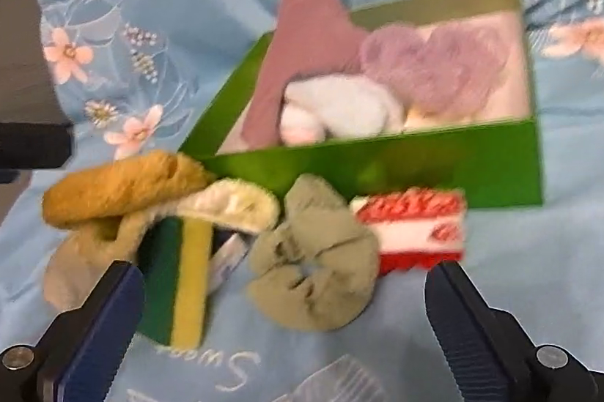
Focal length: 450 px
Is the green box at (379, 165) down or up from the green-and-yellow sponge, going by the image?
up
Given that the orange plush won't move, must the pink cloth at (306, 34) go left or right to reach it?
left
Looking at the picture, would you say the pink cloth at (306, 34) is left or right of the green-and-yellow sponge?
right
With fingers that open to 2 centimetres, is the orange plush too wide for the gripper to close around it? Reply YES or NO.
YES
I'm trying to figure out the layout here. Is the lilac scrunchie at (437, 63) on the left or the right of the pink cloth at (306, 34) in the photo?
right
